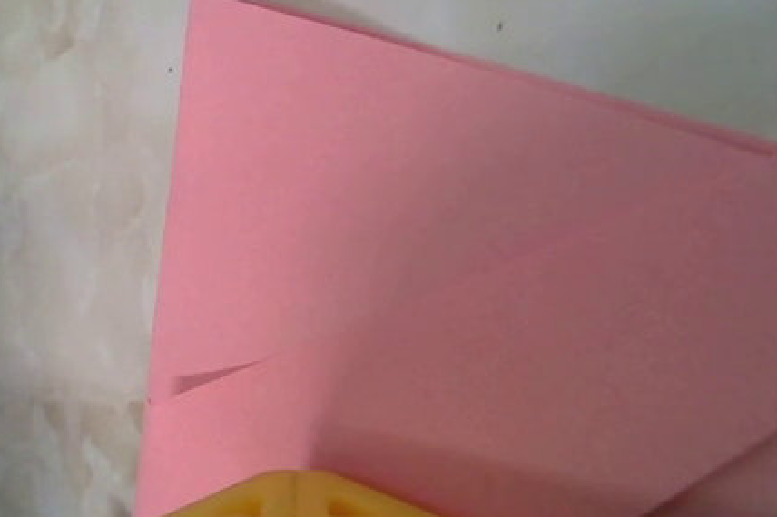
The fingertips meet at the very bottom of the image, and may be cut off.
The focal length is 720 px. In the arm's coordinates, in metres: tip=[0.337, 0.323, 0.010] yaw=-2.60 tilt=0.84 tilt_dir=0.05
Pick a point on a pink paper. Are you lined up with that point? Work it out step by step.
Pink paper: pixel (358, 167)
Going straight down, the gripper lands at: (317, 500)
Gap right in the picture ≈ 0.010 m
Gap up in the picture ≈ 0.044 m
Picture right, in the arm's axes = (cos(yaw), sin(yaw)) = (cos(-2.60), sin(-2.60)) = (-0.857, -0.516)
Picture up, in the arm's axes = (-sin(yaw), cos(yaw)) = (0.516, -0.857)
Move = gap right * picture right + gap up * picture up = 0.010 * (-0.857, -0.516) + 0.044 * (0.516, -0.857) = (0.014, -0.043) m
Goal = tip + move = (0.337, 0.323) + (0.014, -0.043) = (0.351, 0.280) m
Length of the move = sqrt(0.014^2 + (-0.043)^2) = 0.045 m
Lined up (within 0.02 m)? 0.045 >= 0.02, so no
